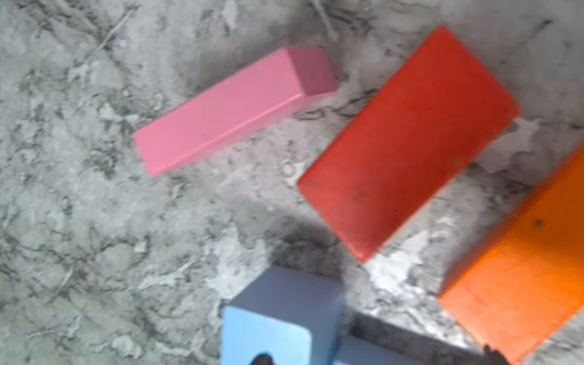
<question>From the camera's point of view, is the spot at pixel (222, 64) or the blue cube seen at (282, 329) farther away? Answer in a sentence.</question>
<answer>That's the spot at pixel (222, 64).</answer>
<question>Checking: how far is the spot at pixel (279, 329) from my camera right now? Answer in a sentence.</question>
<answer>It's about 149 mm away.</answer>
<question>What's farther from the viewpoint: the spot at pixel (8, 261) or the spot at pixel (447, 35)? Answer in a sentence.</question>
<answer>The spot at pixel (8, 261) is the more distant one.</answer>
<question>Is the distance from the camera to the spot at pixel (245, 181) greater than the distance to the spot at pixel (577, 206)?</question>
<answer>Yes.</answer>
